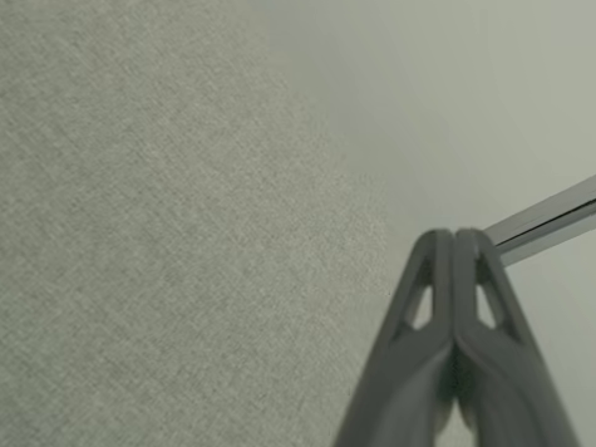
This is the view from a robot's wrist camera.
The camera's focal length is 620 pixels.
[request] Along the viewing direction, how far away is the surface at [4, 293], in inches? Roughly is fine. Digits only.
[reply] 8
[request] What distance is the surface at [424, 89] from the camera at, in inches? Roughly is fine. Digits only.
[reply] 28
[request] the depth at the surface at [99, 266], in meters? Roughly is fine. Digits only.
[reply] 0.24
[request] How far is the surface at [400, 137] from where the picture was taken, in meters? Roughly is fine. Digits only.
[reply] 0.75
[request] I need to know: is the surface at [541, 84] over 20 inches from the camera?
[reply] yes
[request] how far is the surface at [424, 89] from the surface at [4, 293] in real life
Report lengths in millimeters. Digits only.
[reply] 576
